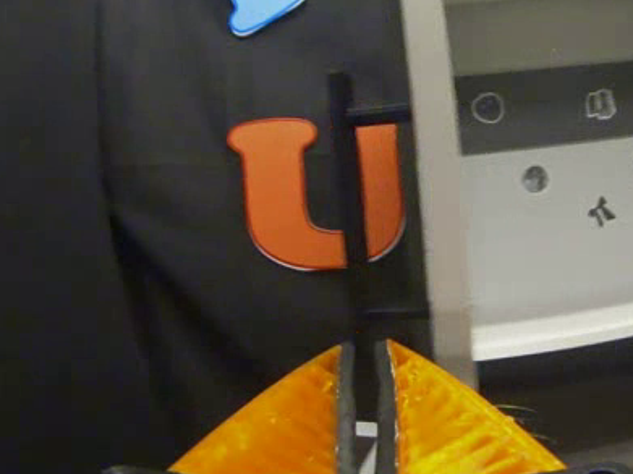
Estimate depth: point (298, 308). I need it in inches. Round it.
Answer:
35
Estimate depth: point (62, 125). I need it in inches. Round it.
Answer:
31
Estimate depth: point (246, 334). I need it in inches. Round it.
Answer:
36
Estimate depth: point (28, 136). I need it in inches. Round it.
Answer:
29
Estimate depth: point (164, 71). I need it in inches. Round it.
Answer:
33
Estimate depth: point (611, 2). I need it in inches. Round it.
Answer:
16
